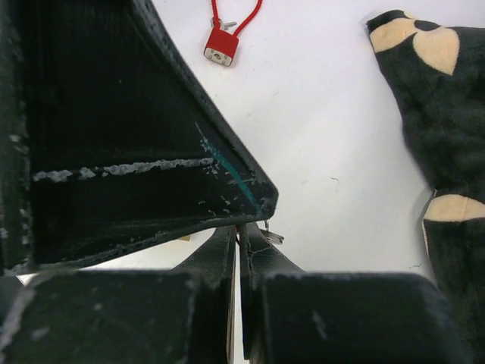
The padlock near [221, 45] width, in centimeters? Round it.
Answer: Close to 3 centimeters.
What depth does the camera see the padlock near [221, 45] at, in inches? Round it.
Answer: 13 inches, roughly.
